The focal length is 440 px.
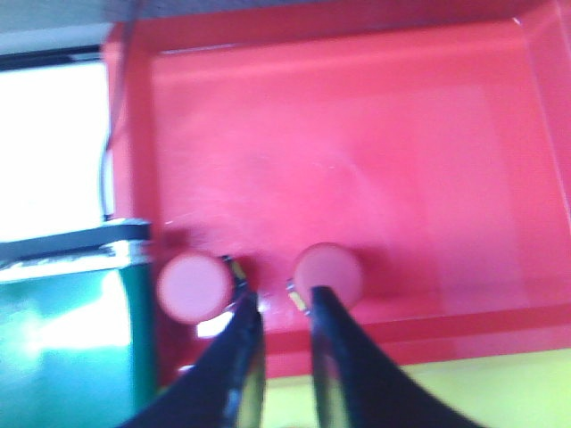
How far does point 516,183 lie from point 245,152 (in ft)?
0.63

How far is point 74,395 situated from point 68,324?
0.118ft

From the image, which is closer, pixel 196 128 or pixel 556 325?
pixel 556 325

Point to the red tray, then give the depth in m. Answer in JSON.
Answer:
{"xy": [357, 134], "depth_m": 0.322}

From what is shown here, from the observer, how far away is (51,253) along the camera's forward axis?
0.25 metres

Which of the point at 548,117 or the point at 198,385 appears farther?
the point at 548,117

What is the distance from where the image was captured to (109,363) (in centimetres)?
23.0

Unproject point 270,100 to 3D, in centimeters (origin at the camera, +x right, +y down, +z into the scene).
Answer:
(-0.9, -7.7, 32.8)

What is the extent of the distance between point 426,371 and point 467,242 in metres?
0.09

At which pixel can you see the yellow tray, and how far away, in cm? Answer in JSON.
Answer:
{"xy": [505, 390], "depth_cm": 28.8}

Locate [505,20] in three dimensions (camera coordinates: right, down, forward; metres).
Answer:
(0.167, -0.138, 0.332)

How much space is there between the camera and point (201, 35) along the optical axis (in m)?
0.32

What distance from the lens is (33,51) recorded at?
335mm

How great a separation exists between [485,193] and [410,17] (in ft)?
0.45

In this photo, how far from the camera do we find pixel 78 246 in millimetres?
245

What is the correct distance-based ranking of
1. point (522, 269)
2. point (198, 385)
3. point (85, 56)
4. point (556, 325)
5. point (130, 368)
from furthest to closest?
point (85, 56), point (522, 269), point (556, 325), point (130, 368), point (198, 385)

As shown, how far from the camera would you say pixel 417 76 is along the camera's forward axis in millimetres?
329

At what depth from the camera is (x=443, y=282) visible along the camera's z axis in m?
0.30

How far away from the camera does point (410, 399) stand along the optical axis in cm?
6.6
